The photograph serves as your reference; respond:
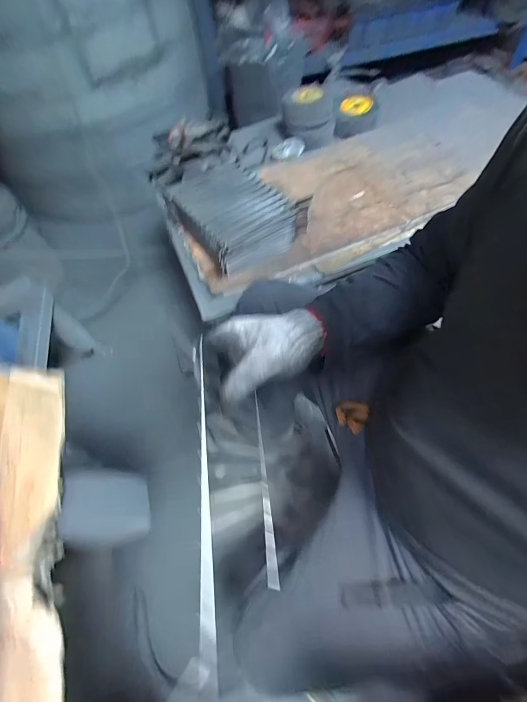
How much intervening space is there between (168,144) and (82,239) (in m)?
0.92

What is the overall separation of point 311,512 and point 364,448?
0.50 metres

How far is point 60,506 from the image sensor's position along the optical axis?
0.26 meters

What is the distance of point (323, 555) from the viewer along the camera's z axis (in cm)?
48.1

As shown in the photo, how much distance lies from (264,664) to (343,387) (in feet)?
1.34

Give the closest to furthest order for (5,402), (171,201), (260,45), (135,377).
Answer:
(5,402) → (171,201) → (135,377) → (260,45)

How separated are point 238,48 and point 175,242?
3.970 feet

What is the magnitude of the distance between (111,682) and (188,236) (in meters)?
0.98

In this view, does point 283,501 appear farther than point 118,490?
Yes

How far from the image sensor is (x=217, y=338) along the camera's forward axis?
1.056 feet

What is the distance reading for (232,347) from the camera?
0.32m

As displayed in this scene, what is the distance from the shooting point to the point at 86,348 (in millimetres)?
1088

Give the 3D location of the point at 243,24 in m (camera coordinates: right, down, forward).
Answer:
(-0.114, -1.841, 1.777)

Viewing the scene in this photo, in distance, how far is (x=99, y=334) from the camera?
3.624ft

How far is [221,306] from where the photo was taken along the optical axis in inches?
26.12

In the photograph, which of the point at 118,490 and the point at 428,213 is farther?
the point at 428,213

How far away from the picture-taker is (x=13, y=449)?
26.3 centimetres

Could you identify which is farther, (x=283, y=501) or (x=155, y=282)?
(x=155, y=282)

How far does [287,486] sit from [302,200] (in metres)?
0.75

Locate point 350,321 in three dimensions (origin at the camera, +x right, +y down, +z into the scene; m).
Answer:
(0.104, -0.035, 0.376)

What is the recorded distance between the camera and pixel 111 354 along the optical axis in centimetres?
112.0

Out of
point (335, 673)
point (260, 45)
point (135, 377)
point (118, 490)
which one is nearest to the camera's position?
point (118, 490)

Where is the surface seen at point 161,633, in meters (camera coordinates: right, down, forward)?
(-0.238, 0.656, 0.733)
